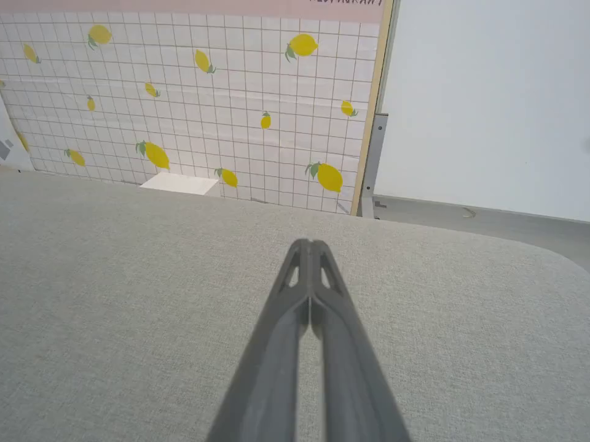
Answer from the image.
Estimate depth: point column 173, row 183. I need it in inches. ~38.7 inches.
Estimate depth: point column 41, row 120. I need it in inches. ~40.7 inches.
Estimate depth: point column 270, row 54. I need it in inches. ~31.0 inches.
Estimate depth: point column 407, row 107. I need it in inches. ~37.6 inches.
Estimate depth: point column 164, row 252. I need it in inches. ~13.7 inches.
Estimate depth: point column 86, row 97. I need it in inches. ~37.6 inches.
